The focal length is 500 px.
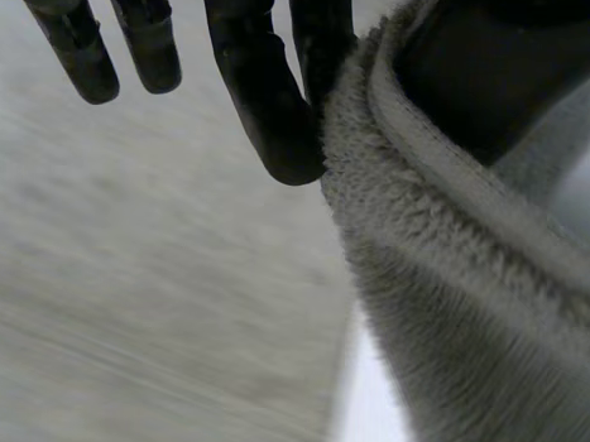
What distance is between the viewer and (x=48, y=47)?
2.439ft

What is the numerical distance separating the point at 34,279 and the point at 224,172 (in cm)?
30.2

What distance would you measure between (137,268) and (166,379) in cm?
14.3

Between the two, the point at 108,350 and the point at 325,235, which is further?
the point at 325,235

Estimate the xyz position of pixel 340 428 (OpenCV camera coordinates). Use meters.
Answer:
(0.054, 0.248, 0.584)

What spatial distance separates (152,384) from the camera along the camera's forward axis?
0.557 meters

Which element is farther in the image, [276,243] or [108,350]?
[276,243]

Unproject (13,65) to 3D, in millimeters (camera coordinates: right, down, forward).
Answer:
(-395, -219, 704)

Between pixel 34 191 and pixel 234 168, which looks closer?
pixel 34 191

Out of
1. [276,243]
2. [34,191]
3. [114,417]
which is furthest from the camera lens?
[276,243]

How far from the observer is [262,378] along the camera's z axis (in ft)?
2.010

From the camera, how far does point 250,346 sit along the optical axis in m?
0.628

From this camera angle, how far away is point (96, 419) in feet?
1.698

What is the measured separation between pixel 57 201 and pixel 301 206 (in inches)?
13.58

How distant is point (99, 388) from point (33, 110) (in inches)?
15.31

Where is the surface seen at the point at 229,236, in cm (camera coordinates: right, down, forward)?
(-9.2, 2.2, 70.0)

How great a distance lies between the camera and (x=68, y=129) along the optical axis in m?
0.686

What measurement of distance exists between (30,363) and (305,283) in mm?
353

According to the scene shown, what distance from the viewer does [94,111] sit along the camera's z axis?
2.350ft

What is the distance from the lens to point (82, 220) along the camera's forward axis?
0.626 m

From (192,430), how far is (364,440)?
190mm

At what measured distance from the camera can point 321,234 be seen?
769 mm

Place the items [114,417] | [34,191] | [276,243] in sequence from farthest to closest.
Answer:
[276,243]
[34,191]
[114,417]
